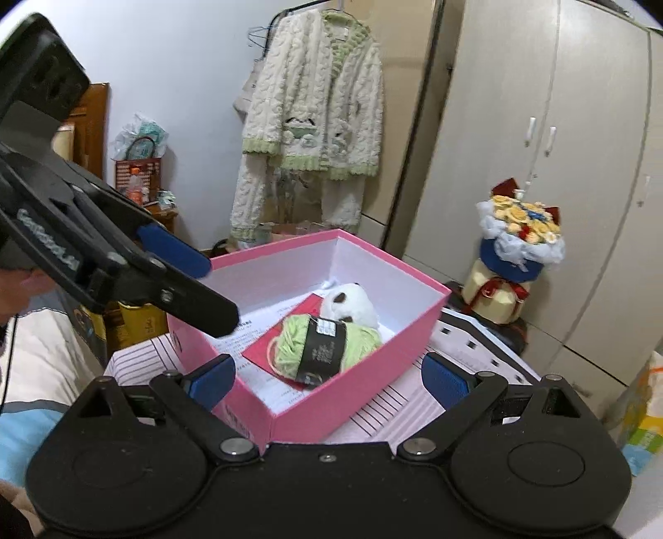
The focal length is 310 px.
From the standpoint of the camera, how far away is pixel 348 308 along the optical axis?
38.8 cm

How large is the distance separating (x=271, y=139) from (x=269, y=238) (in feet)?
1.565

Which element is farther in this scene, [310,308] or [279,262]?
[310,308]

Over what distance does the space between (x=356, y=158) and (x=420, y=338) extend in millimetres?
968

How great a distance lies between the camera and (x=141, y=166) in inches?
44.00

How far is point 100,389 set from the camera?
0.225 ft

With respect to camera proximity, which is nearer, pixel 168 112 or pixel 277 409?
pixel 277 409

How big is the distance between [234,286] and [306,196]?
4.127ft

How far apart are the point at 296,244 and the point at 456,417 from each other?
1.261 feet

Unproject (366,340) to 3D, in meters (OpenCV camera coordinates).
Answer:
(0.041, 0.057, 0.332)

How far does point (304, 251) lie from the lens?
0.454m

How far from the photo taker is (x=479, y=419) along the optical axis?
2.65 inches

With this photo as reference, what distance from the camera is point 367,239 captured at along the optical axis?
143.5 cm

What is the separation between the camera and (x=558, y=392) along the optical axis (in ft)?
0.232

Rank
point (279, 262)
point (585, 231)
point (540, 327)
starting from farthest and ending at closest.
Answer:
point (540, 327)
point (585, 231)
point (279, 262)

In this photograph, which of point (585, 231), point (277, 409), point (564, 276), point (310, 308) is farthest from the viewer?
point (564, 276)

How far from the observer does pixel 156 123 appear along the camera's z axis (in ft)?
3.778

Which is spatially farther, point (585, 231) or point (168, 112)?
point (168, 112)

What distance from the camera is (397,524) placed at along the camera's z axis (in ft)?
0.123

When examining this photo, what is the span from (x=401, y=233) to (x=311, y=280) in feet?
3.023

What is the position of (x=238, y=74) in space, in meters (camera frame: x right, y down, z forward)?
(-0.452, -1.083, 1.247)

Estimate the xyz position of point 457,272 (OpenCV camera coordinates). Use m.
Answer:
(0.473, -0.057, 1.058)

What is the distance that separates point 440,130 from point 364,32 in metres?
0.506
